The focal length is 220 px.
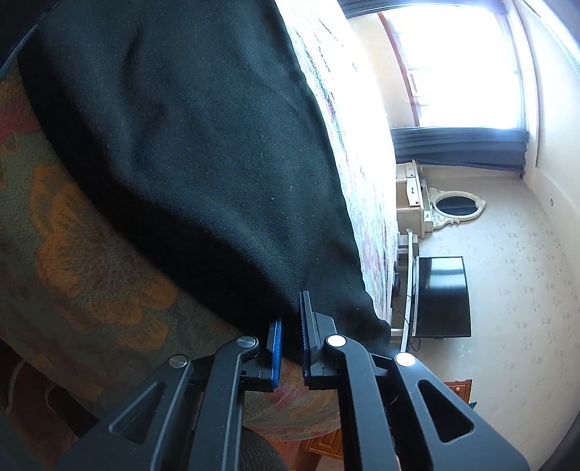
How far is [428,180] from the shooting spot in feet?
9.566

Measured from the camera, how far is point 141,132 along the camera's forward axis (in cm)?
6.9

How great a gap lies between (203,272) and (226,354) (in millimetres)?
40

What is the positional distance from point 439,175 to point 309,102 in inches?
142.93

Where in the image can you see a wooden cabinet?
(326,447)

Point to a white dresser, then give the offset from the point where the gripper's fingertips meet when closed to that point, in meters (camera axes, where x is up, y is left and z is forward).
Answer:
(411, 203), offset (0.498, -1.396, 2.129)

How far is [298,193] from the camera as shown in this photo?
0.153 m

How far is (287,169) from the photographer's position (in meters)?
0.145

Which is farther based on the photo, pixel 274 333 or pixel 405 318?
pixel 405 318

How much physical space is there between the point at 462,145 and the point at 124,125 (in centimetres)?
363.6

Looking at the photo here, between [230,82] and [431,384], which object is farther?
[230,82]

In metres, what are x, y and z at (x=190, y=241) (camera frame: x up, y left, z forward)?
(0.001, 0.042, 0.086)

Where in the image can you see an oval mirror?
[455,206]

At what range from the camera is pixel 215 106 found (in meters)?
0.097

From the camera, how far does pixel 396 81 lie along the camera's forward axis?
2.166 meters

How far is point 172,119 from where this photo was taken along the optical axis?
0.079 m

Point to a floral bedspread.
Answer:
(83, 282)

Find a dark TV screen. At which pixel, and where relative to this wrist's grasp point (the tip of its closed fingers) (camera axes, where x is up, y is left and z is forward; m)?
(442, 295), offset (-0.434, -1.364, 1.482)

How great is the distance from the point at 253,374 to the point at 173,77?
135mm

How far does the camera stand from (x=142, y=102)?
0.217ft

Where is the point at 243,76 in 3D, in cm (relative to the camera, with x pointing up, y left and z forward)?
(10.9, 3.1, 11.3)

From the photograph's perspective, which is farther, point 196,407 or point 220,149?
point 220,149
